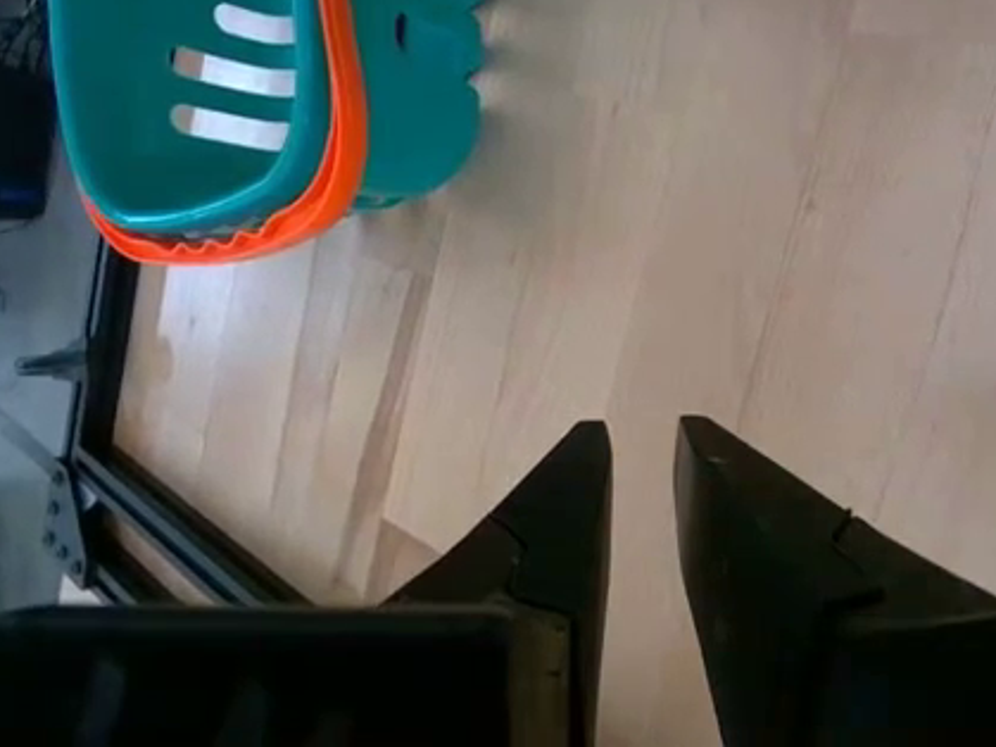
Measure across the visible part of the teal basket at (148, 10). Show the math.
Physical size: about 16.7 cm
Opposite edges: (55, 64), (478, 64)
Apparent size = 478 - 55 = 423 px
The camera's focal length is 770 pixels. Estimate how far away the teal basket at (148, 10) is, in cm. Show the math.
Depth = focal length * physical size / apparent size = 770 * 16.7 / 423 = 30.4 cm
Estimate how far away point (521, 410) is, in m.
0.292
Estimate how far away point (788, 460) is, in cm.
23.3
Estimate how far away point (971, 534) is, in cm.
20.4
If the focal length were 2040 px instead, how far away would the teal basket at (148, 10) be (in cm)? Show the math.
Depth = focal length * physical size / apparent size = 2040 * 16.7 / 423 = 80.5 cm
